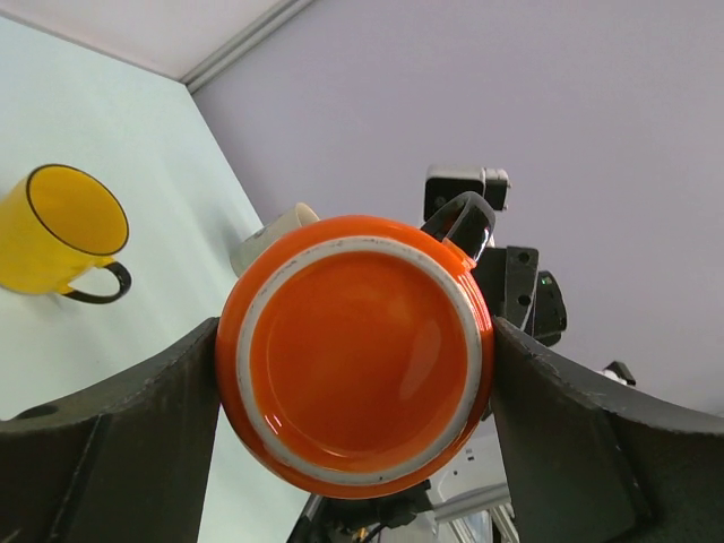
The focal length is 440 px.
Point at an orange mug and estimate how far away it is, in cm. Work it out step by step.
Pixel: (355, 336)
Edges: (353, 498), (355, 216)
Apparent span = sqrt((355 - 353)^2 + (498 - 216)^2) = 282 px
Actual span: about 8.0 cm
Depth = focal length * actual span / apparent span = 440 * 8.0 / 282 = 12.5 cm
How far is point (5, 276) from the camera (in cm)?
36.1
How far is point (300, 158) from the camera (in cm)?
86.5
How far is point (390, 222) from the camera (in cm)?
12.5
